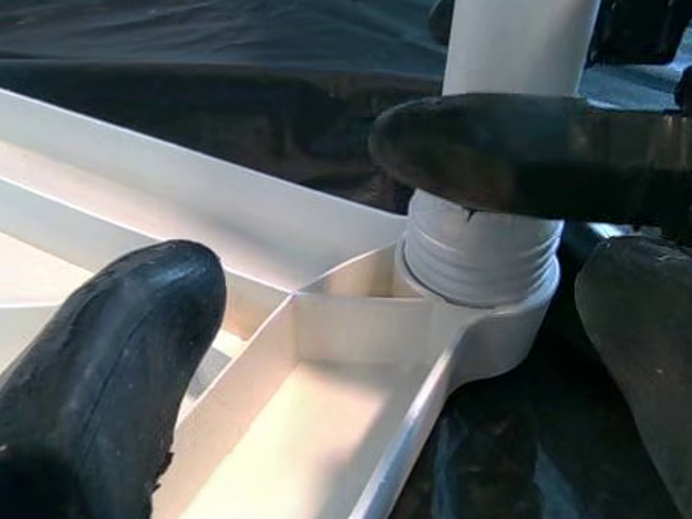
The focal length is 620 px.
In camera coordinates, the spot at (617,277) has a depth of 92 millimetres.
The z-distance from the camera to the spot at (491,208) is 130 millimetres.
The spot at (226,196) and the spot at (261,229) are 19 millimetres apart.
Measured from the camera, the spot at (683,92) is 142 millimetres away.
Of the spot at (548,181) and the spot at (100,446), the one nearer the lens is the spot at (100,446).
